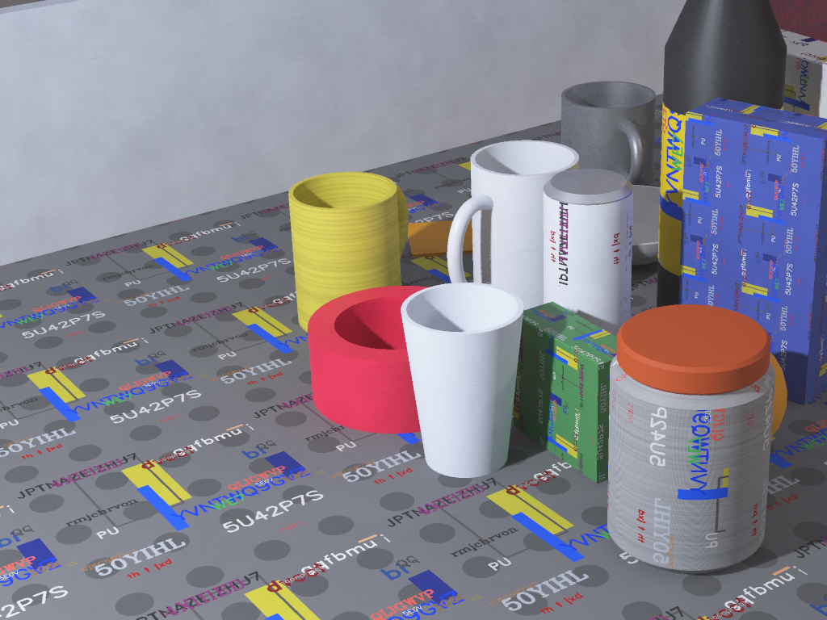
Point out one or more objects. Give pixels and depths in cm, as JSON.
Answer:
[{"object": "mug", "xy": [611, 127], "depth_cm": 121.5}, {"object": "cup", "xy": [463, 373], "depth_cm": 82.0}]

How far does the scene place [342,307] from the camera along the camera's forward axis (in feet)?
3.139

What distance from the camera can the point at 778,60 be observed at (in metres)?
0.939

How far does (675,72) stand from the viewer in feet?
3.116

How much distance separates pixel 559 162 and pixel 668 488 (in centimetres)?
34.9

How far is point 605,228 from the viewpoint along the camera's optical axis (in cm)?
88.4

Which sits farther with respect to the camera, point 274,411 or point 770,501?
point 274,411

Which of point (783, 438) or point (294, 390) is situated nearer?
point (783, 438)

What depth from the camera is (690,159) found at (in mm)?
910

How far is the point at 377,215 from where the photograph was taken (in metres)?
0.995

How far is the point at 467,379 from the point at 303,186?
26.6 centimetres

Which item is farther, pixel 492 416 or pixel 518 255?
pixel 518 255

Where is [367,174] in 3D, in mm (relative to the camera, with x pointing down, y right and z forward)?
(-93, -32, 1043)

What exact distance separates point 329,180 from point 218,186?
1.127 feet

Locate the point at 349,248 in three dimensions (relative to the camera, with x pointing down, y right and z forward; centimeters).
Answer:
(-4.0, -4.2, 99.5)

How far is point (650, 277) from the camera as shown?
109.7cm

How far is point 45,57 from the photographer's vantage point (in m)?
1.237

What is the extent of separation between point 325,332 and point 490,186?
0.155 m
